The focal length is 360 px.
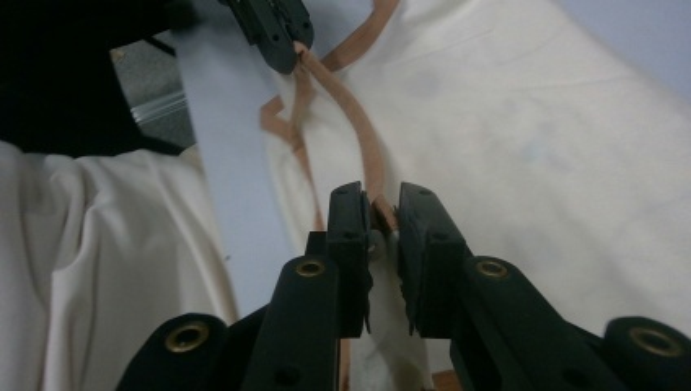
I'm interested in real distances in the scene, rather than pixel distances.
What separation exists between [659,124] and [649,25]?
8.0 centimetres

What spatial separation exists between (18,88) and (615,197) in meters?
0.413

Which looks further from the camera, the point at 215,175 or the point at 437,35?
the point at 437,35

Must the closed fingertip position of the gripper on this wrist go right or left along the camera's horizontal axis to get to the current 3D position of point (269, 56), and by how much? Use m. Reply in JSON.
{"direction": "left", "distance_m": 0.044}

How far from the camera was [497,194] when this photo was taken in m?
0.167

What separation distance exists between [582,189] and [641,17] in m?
0.137

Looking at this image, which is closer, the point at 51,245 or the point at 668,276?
the point at 668,276

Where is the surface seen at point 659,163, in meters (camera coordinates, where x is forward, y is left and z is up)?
(0.162, -0.145, 0.014)

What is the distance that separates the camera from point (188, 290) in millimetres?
189

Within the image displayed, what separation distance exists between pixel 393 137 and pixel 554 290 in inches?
4.13

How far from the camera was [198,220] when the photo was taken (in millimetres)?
218

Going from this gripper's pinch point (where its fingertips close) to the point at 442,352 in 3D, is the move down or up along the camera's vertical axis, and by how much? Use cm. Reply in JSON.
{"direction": "down", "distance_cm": 4.5}

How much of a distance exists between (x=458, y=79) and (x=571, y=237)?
109mm

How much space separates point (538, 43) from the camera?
0.705ft

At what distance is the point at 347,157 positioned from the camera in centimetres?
18.8

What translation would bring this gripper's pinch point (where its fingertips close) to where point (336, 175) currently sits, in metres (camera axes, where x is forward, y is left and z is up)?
(0.071, 0.013, 0.017)

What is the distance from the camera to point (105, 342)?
0.509 ft

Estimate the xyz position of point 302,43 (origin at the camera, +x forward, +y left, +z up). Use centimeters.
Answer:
(16.4, 2.0, 7.1)

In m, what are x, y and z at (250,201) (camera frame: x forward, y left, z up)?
(0.189, 0.051, -0.003)

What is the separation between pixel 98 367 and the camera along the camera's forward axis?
150 mm

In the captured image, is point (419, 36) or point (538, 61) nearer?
point (538, 61)

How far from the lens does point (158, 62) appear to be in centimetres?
131.0

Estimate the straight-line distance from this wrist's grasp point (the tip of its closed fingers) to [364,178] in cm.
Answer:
6.8

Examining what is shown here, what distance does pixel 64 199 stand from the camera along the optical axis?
200 millimetres

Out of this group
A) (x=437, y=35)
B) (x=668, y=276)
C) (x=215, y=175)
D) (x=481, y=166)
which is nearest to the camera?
(x=668, y=276)

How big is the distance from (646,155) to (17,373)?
0.282 metres

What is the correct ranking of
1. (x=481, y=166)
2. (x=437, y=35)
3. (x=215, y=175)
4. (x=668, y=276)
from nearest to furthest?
(x=668, y=276), (x=481, y=166), (x=215, y=175), (x=437, y=35)
